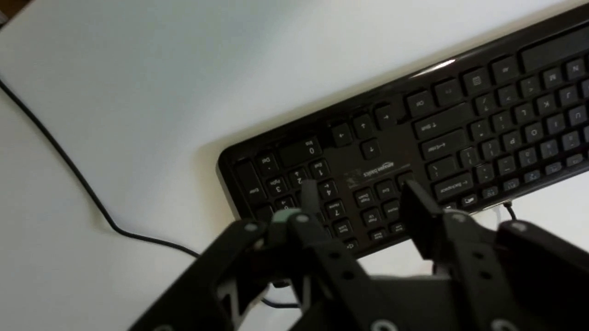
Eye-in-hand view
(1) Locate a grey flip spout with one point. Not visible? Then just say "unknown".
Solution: unknown
(2) What's the camera depth reading for point [156, 237]?
Solution: around 30.5 cm
(3) What's the depth of the keyboard located at [382, 147] in this frame? Not visible? Then just say "unknown".
Solution: around 27.8 cm
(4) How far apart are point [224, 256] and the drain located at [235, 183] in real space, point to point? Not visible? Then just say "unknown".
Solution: unknown
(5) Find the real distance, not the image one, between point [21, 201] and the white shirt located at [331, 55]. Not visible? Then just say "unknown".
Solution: unknown
